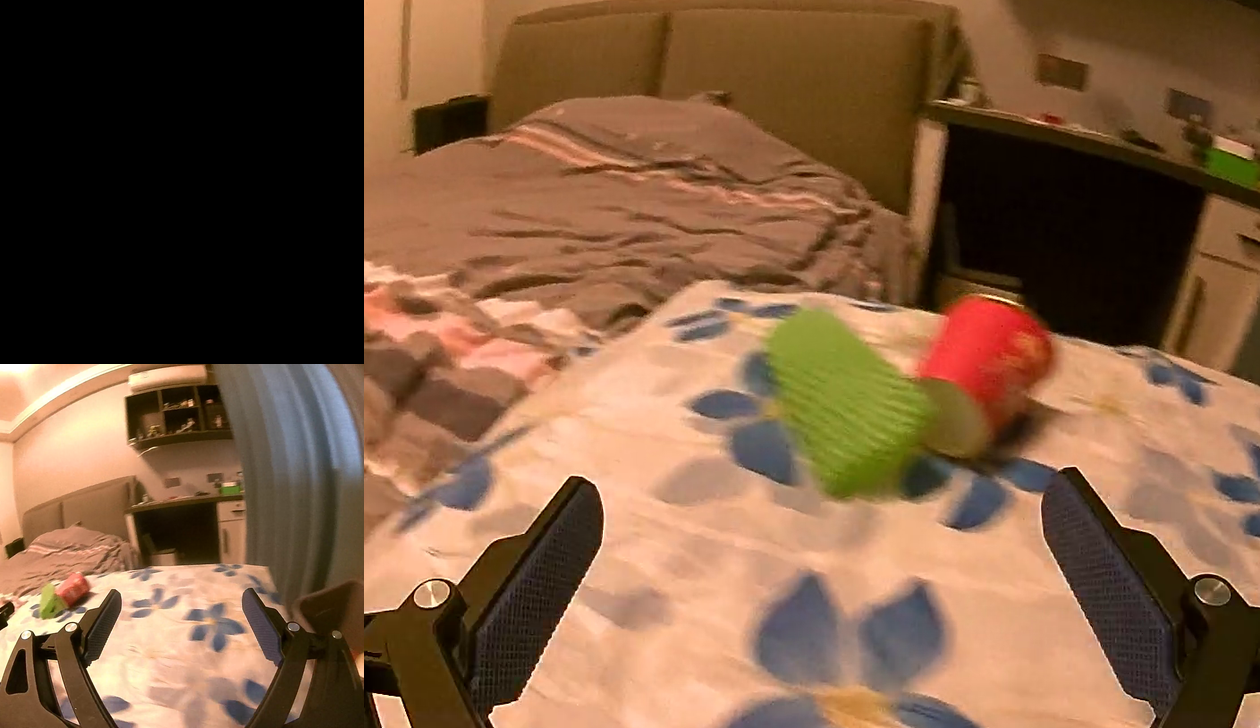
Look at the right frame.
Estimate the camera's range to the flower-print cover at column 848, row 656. 17.7 centimetres, roughly.
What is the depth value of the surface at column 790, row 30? That's 144.0 centimetres.
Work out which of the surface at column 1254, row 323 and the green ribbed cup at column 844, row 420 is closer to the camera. The green ribbed cup at column 844, row 420 sits closer.
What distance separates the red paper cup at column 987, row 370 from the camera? 27.3 centimetres from the camera.
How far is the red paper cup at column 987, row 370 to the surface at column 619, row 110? Estimated: 155.0 centimetres.
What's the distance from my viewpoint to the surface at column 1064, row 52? Somewhere near 139.6 centimetres.
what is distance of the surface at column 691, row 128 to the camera Roughly 139.2 centimetres from the viewpoint.
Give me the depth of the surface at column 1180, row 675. Close to 5.3 centimetres.
